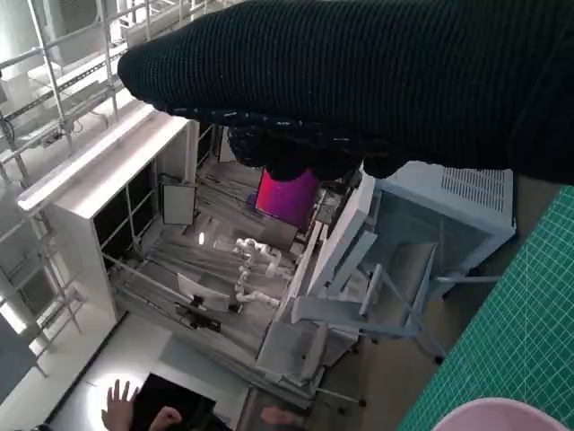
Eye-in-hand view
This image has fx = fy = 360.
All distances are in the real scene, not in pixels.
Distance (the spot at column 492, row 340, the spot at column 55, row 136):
10 feet
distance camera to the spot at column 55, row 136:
9 feet
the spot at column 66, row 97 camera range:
9 feet
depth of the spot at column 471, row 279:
4 feet
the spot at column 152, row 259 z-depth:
15 feet
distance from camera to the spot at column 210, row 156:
20 feet
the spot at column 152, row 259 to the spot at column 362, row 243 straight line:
12 feet
